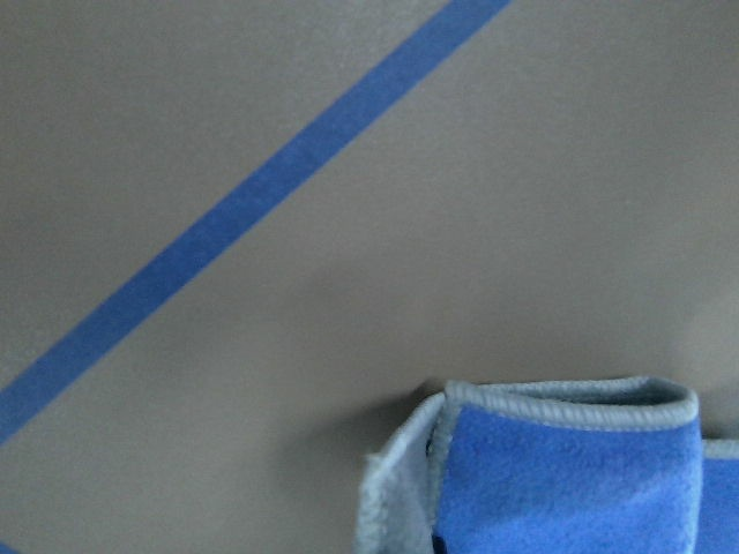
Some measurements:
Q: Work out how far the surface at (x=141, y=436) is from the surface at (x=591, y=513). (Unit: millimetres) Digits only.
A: 127
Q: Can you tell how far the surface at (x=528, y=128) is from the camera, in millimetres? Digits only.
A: 148
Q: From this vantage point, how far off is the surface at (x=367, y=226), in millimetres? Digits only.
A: 145
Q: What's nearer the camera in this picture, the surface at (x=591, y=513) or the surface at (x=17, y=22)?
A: surface at (x=17, y=22)
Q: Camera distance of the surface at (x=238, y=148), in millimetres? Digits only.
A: 132
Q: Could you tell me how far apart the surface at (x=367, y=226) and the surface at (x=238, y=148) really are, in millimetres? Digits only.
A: 39
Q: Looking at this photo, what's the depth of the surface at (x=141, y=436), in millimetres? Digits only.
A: 146
